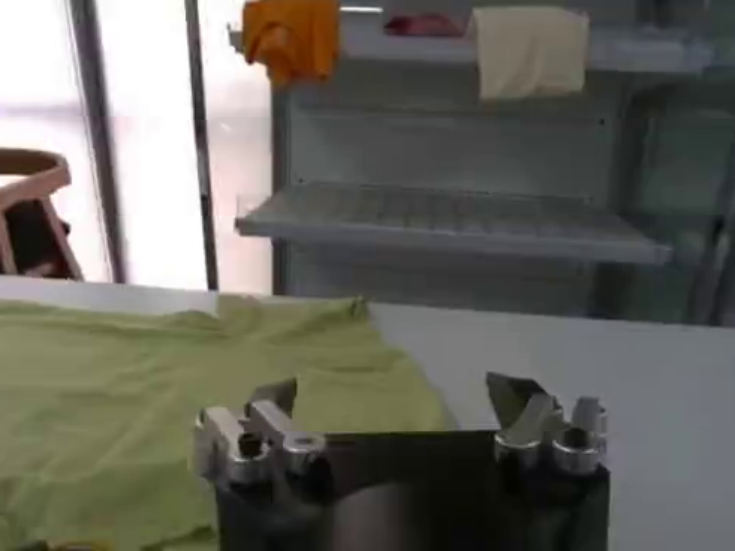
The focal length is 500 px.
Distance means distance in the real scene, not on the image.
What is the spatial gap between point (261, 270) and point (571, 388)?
4.761ft

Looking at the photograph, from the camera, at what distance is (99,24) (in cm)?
158.2

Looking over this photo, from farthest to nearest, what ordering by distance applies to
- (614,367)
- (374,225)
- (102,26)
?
(102,26), (374,225), (614,367)

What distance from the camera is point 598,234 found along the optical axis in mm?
1059

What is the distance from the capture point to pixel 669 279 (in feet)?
3.431

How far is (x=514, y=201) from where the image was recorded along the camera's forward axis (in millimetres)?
1282

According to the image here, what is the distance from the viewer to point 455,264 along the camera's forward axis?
1.394 meters

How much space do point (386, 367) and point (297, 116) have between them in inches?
43.03

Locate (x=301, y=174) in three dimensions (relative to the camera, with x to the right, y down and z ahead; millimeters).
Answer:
(-182, -281, 1399)

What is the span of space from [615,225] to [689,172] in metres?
0.252

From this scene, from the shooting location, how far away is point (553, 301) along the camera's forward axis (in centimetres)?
139.2

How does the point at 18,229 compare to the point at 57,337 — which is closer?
the point at 57,337

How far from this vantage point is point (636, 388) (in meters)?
0.380

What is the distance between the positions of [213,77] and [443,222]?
937 mm

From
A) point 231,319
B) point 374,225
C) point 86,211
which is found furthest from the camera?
point 86,211

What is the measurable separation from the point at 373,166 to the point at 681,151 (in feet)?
2.538

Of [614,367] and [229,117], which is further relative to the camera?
[229,117]

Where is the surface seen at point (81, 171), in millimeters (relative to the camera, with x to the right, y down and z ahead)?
(-1002, -364, 1770)

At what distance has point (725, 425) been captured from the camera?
337 mm

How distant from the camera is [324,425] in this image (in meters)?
0.329

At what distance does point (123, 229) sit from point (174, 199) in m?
0.248

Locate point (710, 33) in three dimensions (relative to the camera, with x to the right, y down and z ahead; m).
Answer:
(0.666, -0.469, 0.938)

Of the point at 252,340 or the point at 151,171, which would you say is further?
the point at 151,171
